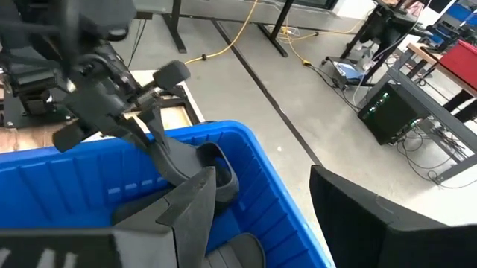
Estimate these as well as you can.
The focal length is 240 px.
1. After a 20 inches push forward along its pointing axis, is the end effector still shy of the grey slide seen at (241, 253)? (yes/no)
no
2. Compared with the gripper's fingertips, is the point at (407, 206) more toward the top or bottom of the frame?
bottom
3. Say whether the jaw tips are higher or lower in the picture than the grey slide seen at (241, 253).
higher
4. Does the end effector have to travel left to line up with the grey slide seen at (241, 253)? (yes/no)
yes
